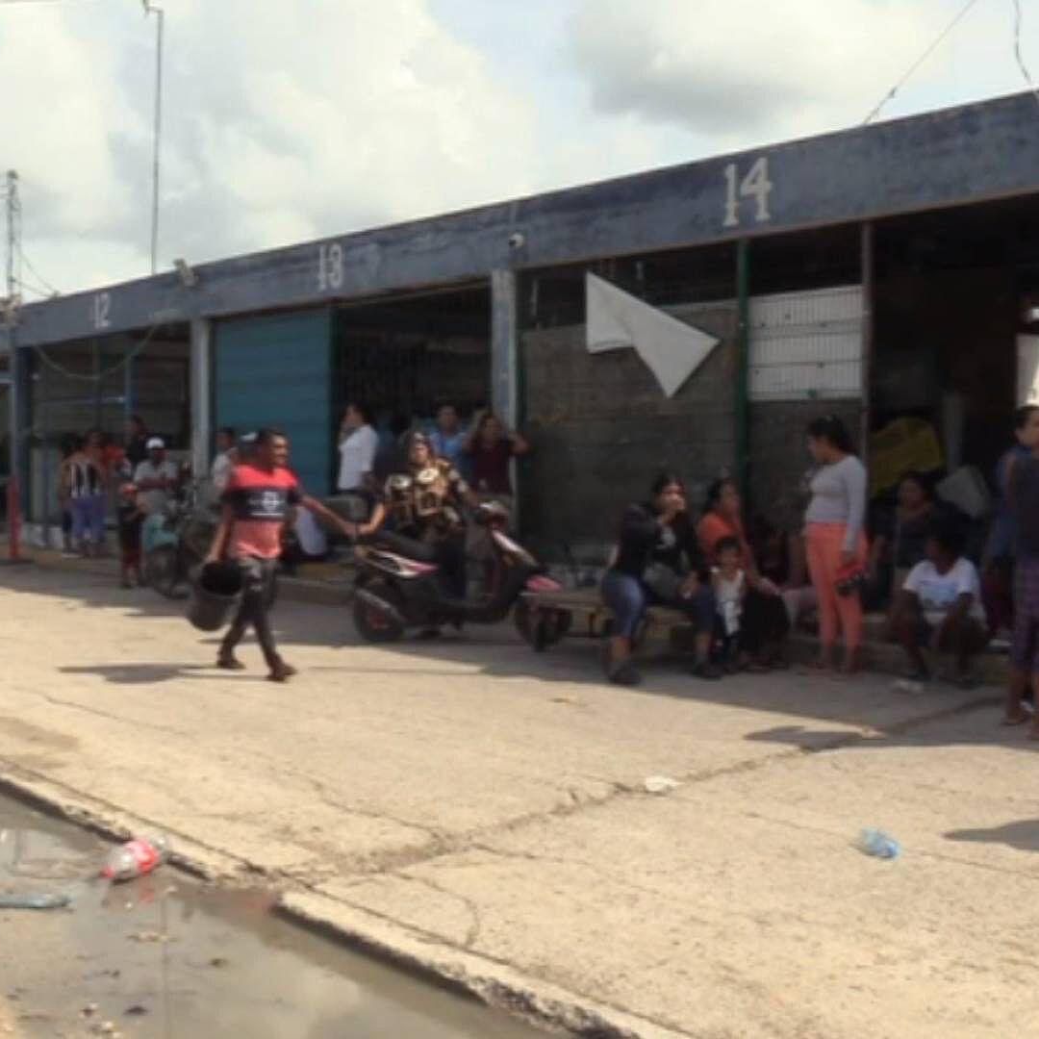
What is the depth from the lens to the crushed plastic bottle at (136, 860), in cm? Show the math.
Edge pixels: (98, 874), (165, 850)
True span parallel to the image plane ≈ 27.4 cm
Span in the image = √((165 − 98)² + (874 − 850)²) = 71 px
Focal length ≈ 1530 px
Depth = focal length × true span / span in the image = 1530 × 27.4 / 71 = 590.5 cm
